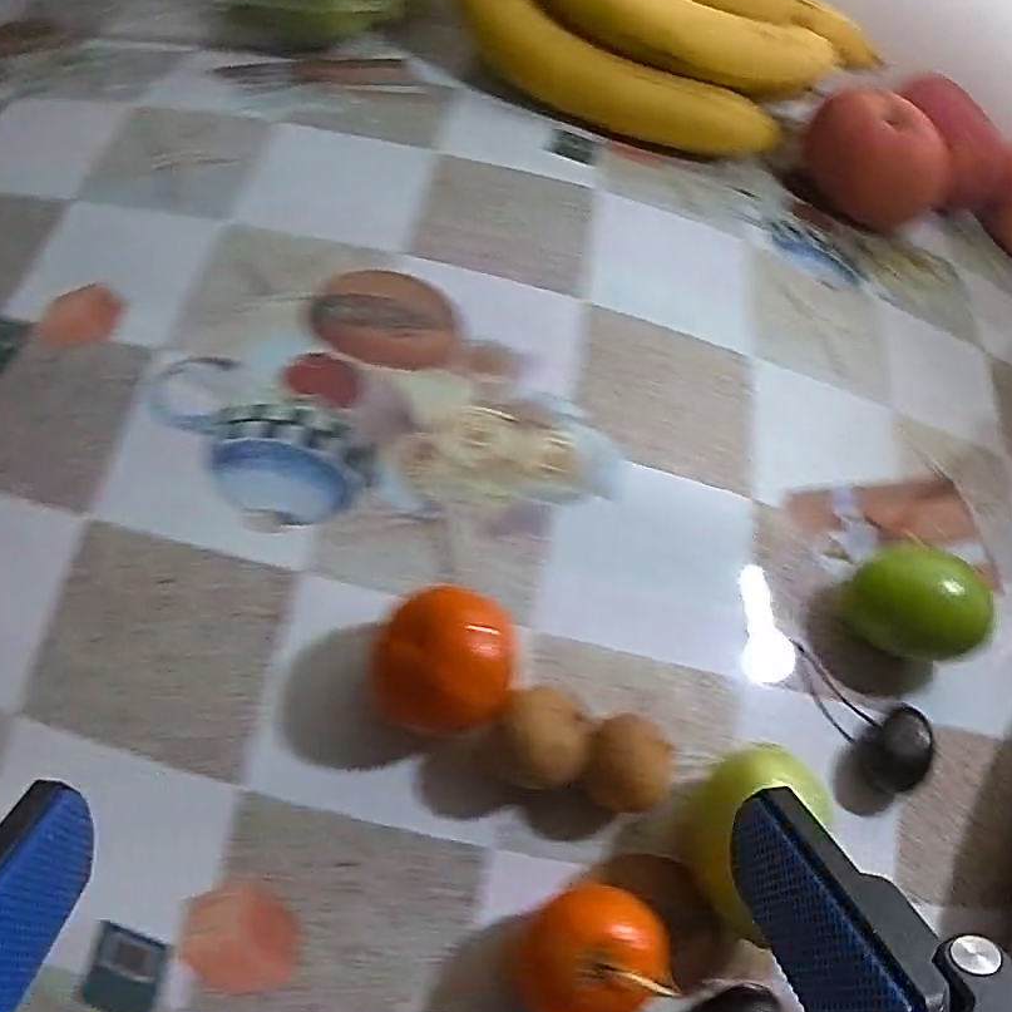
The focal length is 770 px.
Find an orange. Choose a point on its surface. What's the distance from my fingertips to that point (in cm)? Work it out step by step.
Where the fingertips would meet: pixel (403, 763), depth ≈ 13.1 cm
Orange: pixel (443, 661), depth ≈ 17.6 cm
Ahead = object depth - fingertip depth = 17.6 - 13.1 = 4.5 cm
Right of the fingertips ≈ 0.9 cm
Down from the fingertips ≈ -1.2 cm
Distance = √(ahead² + right² + down²) = √(4.5² + 0.9² + (-1.2)²) = 4.7 cm
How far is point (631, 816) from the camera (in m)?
0.195
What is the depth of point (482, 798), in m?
0.194
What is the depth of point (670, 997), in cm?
17.7
